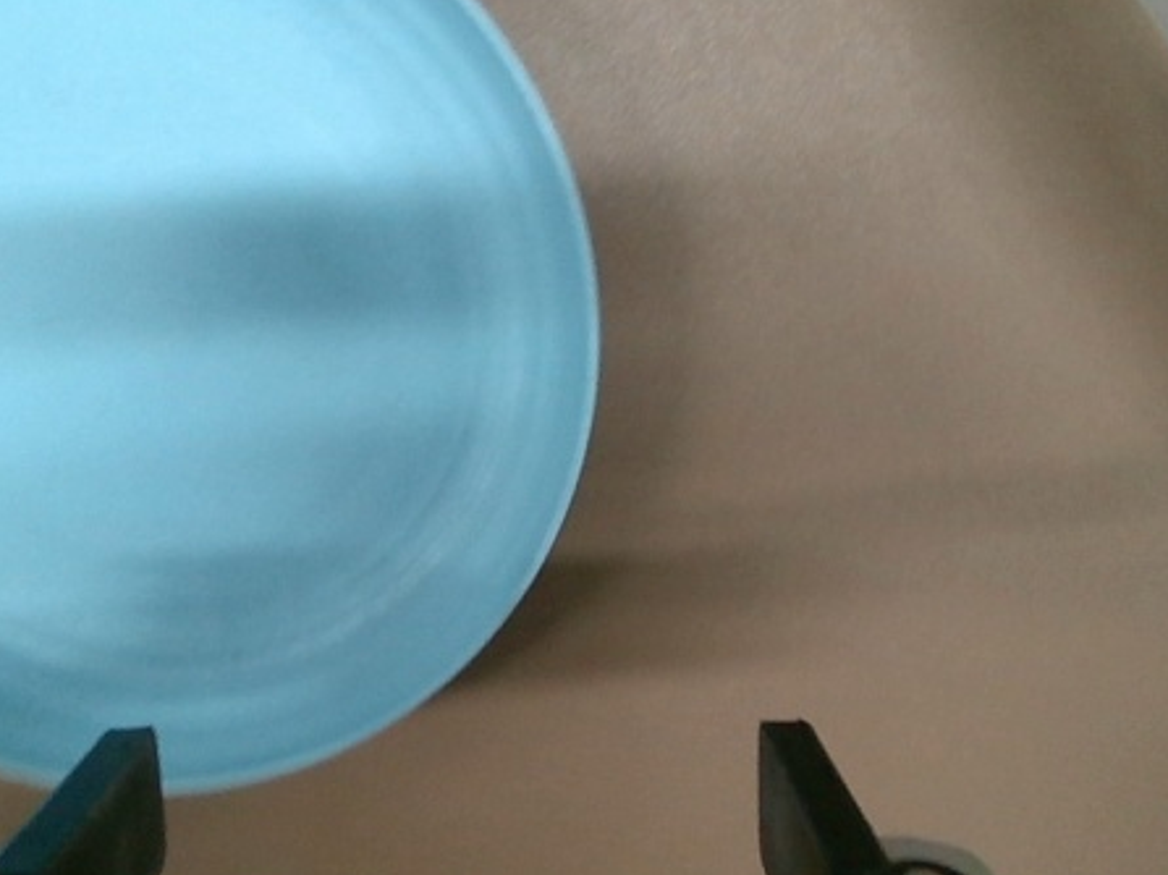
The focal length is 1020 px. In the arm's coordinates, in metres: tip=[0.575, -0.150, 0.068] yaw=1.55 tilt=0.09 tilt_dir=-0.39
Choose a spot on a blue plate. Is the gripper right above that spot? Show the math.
Blue plate: at (119, 276)
Going straight down, the gripper lands at: (486, 591)
Error right in the image: about -0.079 m
Error up in the image: about 0.067 m
Image right, in the arm's axes = (cos(yaw), sin(yaw)) = (cos(1.55), sin(1.55)) = (0.021, 1.000)
Image up, in the arm's axes = (-sin(yaw), cos(yaw)) = (-1.000, 0.021)
Move = error right * image right + error up * image up = -0.079 * (0.021, 1.000) + 0.067 * (-1.000, 0.021) = (-0.069, -0.078) m
Target = tip + move = (0.575, -0.150) + (-0.069, -0.078) = (0.506, -0.228) m
Distance to move = sqrt((-0.069)^2 + (-0.078)^2) = 0.104 m
Lined up (within 0.02 m)? 0.104 >= 0.02, so no
